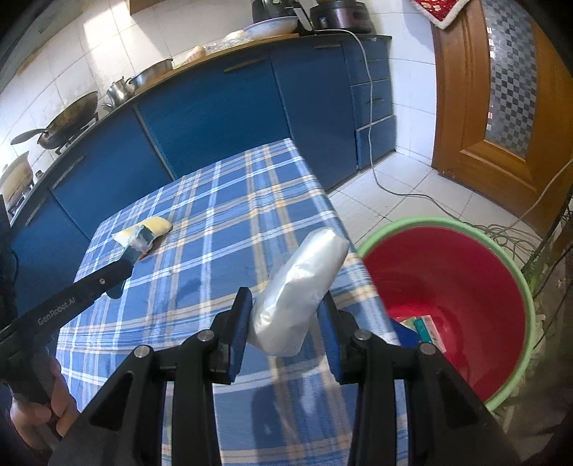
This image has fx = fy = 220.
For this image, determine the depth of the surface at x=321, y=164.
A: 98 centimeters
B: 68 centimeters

A

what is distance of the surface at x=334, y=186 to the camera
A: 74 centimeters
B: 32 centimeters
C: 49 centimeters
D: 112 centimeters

D

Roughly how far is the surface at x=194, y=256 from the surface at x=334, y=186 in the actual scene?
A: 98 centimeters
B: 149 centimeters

A

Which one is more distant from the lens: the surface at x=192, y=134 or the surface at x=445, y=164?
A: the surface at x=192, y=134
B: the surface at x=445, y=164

B

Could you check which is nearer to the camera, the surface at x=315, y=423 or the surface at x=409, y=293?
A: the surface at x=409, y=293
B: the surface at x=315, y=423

B

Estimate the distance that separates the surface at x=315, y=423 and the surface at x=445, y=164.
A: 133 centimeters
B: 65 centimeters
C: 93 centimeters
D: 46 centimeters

A

